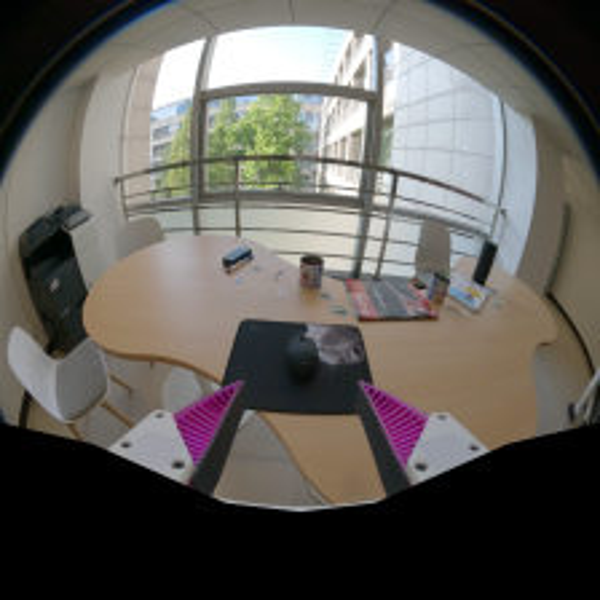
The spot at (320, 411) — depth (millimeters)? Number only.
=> 386
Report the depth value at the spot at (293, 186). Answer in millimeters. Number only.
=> 1791
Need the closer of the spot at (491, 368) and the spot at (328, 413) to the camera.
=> spot at (328, 413)
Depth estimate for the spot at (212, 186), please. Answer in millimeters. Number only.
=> 1800
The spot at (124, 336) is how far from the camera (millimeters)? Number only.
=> 484
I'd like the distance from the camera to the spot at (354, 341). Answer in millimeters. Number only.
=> 542
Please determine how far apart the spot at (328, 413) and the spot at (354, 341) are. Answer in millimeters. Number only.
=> 205
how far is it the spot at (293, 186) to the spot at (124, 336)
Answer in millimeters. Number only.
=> 1717
